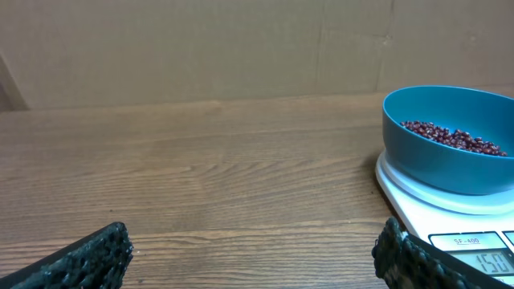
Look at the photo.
Operator: How much more forward travel do the fingers need to be level with the white scale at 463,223? Report lengths in m. A rough figure will do. Leave out the unit.
Robot: 0.13
Operator: How far do the fingertips need to slide left or right to match up with the blue bowl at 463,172? Report lengths in m. A rough figure will do.
Robot: right: 0.19
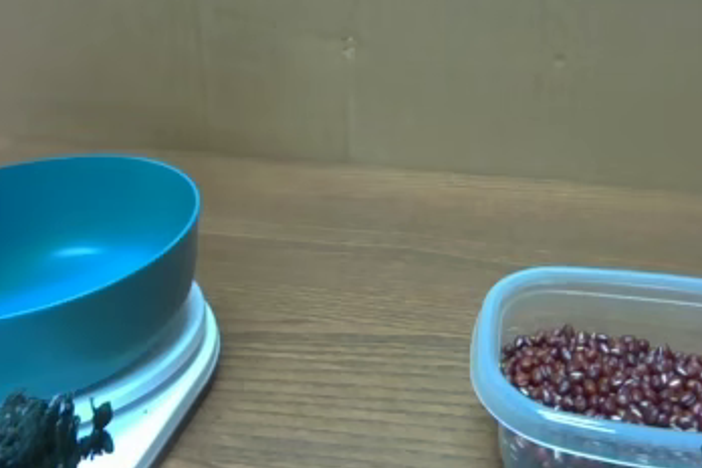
Operator: How much more forward travel do the fingers need to be level with the blue bowl at 5,287? Report lengths in m. A rough figure will do. Leave out the unit.
Robot: 0.25
Operator: How far do the fingertips need to slide left or right to match up with the blue bowl at 5,287? Report lengths in m. A rough figure will do.
Robot: left: 0.23
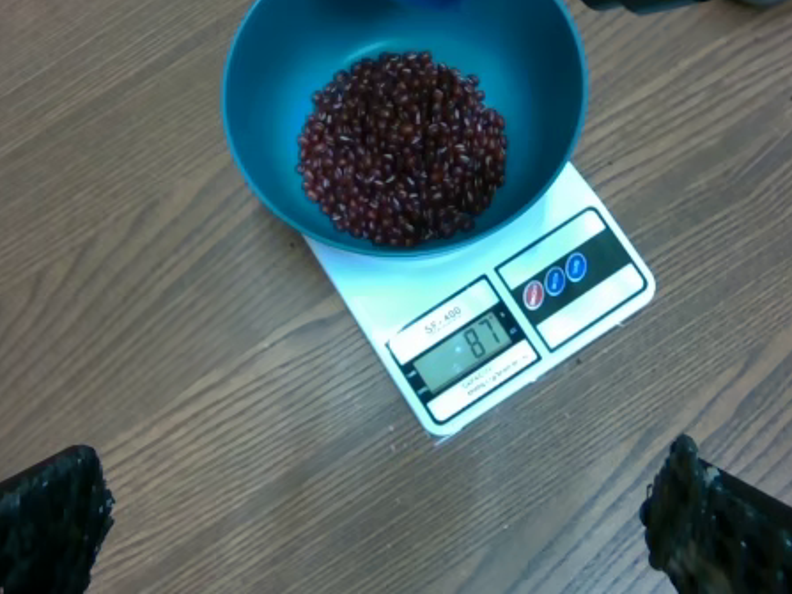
Operator: How much more forward travel do the fingers need to be level with the red button? Report lengths in m. A rough figure will do. Leave out the unit.
Robot: 0.21
Operator: How far do the fingertips need to slide left or right to match up with the blue bowl at 321,23? Report lengths in m. A rough figure will do.
Robot: left: 0.04
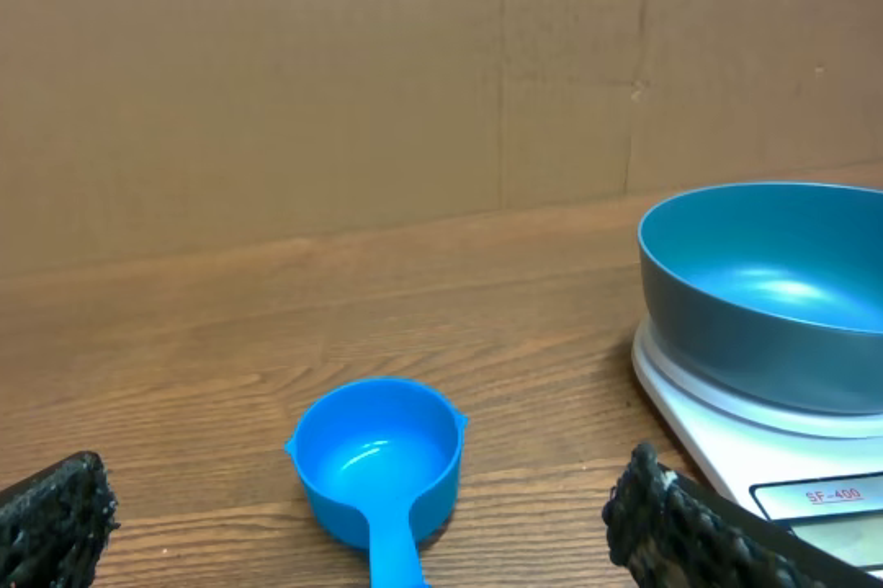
Operator: How much more forward travel do the fingers need to be level with the blue scoop at 375,446? Report lengths in m. A rough figure will do. Leave out the unit.
Robot: 0.17
Operator: How far do the fingertips need to slide left or right to match up with the blue bowl at 767,253? Report lengths in m. A rough figure will do.
Robot: right: 0.26
